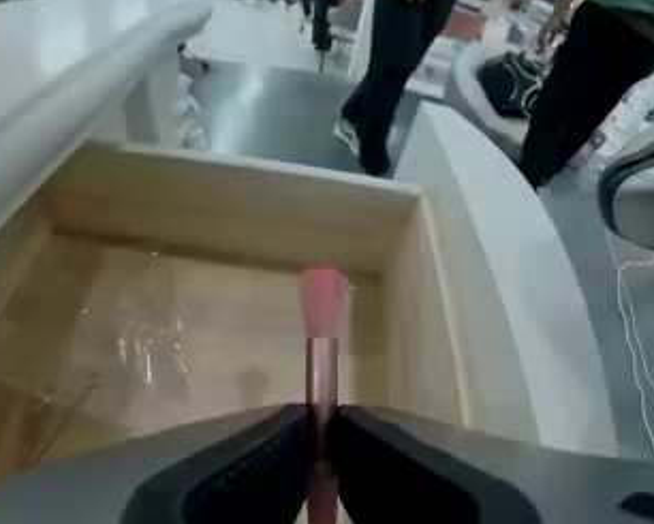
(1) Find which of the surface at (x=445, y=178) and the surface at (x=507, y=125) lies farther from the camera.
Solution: The surface at (x=507, y=125).
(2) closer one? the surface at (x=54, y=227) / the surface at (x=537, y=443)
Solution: The surface at (x=537, y=443).
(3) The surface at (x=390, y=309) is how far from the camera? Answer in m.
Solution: 0.200 metres.
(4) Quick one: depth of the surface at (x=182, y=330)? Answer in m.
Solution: 0.186 metres.
